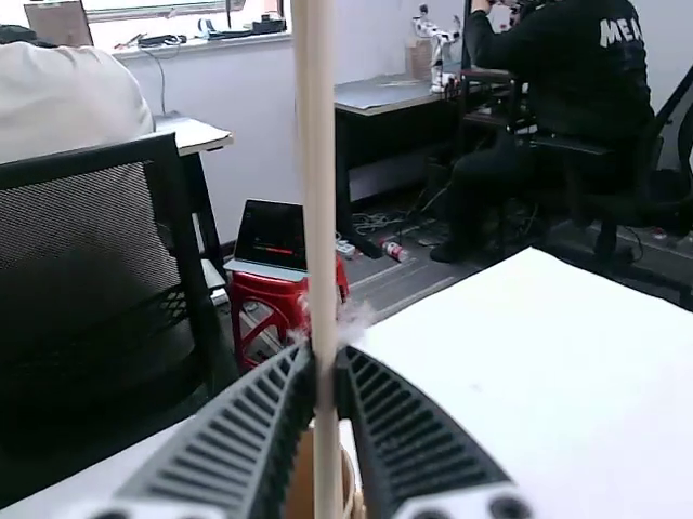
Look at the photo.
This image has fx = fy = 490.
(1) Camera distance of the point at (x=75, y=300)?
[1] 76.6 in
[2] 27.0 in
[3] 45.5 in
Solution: 2
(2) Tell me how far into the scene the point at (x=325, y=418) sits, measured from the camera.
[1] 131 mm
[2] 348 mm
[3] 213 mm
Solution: 1
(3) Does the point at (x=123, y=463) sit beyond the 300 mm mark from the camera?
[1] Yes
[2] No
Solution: 1
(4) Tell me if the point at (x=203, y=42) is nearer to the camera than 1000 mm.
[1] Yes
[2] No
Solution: 2
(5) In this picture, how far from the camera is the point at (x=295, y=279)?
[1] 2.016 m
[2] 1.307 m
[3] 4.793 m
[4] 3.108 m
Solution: 2
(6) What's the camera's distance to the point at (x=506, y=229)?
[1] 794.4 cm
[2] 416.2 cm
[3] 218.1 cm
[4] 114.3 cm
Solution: 3
